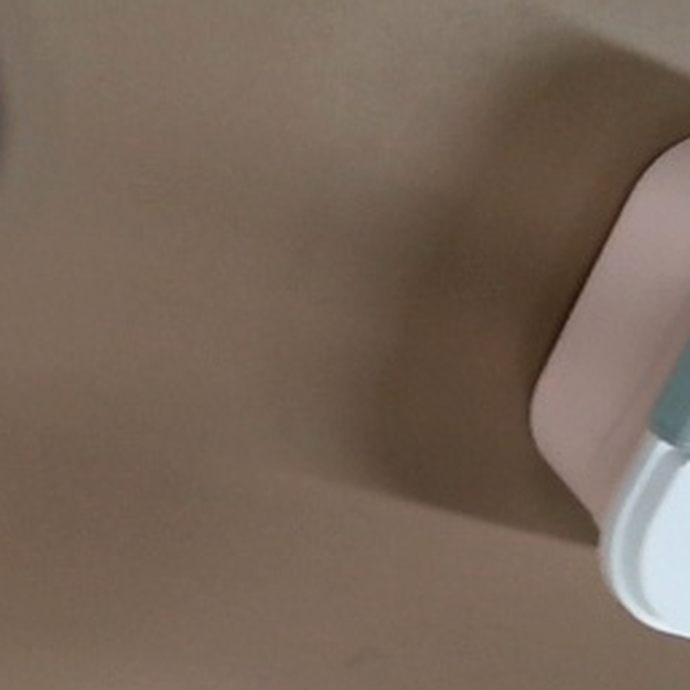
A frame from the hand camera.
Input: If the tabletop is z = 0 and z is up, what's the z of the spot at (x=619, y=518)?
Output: ~5.7 in
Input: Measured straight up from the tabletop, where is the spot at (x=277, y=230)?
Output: ~0.0 in
